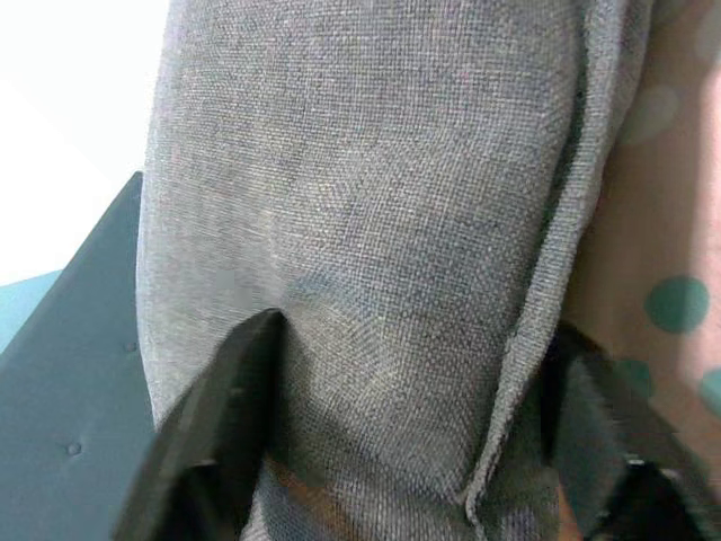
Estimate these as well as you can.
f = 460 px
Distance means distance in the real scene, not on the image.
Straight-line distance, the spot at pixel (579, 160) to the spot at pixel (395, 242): 0.034 m.
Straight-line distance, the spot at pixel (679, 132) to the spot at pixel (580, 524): 0.072 m.
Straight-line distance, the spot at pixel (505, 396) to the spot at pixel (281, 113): 0.075 m.
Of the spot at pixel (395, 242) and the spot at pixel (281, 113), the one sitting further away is the spot at pixel (281, 113).
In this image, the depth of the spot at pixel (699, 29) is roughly 0.081 m.
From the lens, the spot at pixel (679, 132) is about 0.085 m away.
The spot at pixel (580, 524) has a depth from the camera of 0.074 m.
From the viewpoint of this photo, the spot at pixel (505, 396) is 0.079 m away.
